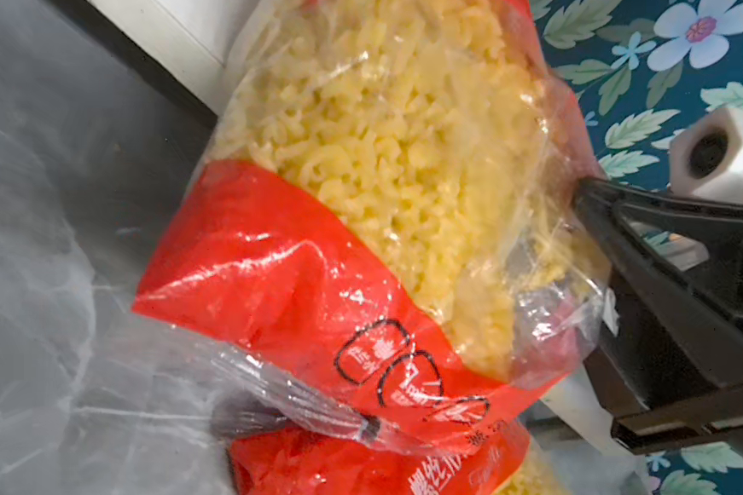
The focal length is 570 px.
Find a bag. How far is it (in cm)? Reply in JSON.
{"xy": [380, 261], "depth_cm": 14.8}
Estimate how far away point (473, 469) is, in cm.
24.3
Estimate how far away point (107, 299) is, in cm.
19.7
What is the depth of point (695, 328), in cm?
18.8
